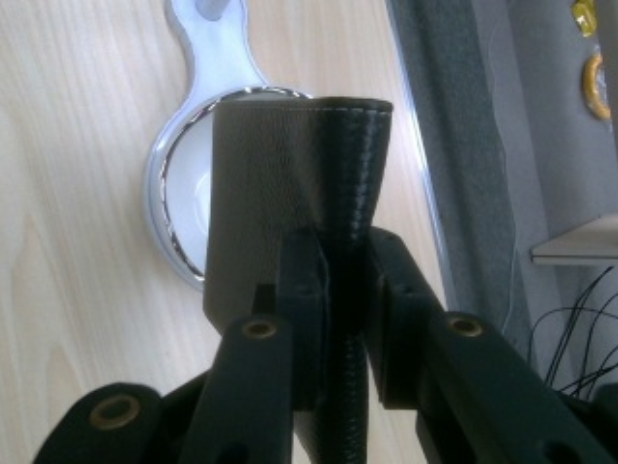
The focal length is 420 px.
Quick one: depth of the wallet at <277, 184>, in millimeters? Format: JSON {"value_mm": 116}
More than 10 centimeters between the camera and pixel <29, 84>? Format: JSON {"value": true}
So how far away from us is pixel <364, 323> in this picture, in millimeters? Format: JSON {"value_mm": 92}
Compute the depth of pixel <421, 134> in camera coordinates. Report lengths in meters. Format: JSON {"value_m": 1.377}
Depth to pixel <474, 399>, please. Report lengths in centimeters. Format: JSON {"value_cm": 5.4}
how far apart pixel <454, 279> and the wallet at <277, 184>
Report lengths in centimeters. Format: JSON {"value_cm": 144.1}
